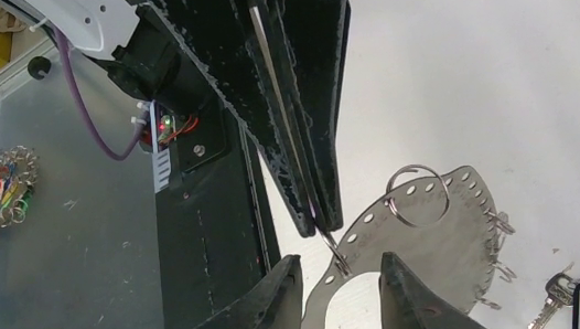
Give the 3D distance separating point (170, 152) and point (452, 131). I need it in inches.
13.8 inches or so.

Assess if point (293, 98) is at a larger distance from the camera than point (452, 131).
no

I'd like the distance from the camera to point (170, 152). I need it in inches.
Maybe 24.2 inches.

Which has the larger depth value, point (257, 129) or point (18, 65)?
Point (18, 65) is further.

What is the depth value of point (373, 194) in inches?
Somewhere near 17.5 inches.

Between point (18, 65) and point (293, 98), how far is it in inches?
My estimate is 37.8 inches.

